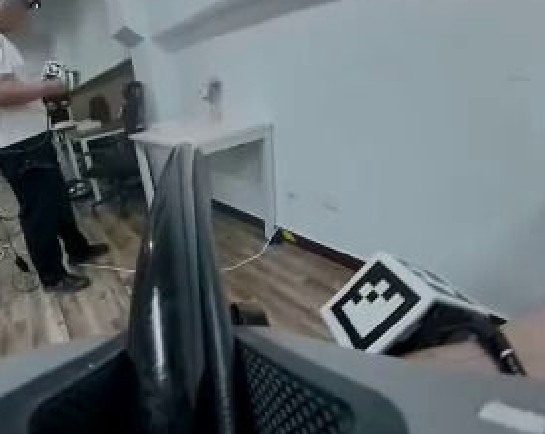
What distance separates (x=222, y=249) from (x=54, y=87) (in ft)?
4.575

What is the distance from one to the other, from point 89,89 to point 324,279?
4670 millimetres

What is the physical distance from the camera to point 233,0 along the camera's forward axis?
1448 mm

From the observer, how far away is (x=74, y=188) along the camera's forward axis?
9.388 feet

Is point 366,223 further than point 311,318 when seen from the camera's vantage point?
Yes

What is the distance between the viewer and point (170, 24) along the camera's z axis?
5.936 ft

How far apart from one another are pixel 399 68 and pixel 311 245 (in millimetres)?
1105

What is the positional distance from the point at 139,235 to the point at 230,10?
173.0 centimetres

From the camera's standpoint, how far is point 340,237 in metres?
1.719

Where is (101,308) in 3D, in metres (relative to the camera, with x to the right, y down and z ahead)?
(-0.884, 0.522, 1.399)

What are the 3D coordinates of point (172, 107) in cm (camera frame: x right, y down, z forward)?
(-84.2, -96.7, 239.2)

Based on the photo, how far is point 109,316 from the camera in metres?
1.351

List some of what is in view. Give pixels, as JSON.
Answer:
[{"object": "folding chair", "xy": [180, 259]}]

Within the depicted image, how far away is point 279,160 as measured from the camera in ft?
6.035

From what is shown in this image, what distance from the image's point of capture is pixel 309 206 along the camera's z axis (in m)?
1.808

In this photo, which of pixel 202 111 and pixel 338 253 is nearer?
pixel 338 253

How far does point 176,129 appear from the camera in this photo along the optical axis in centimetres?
188.3

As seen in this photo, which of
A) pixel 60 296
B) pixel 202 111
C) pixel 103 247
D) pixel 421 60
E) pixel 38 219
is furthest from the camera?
pixel 202 111
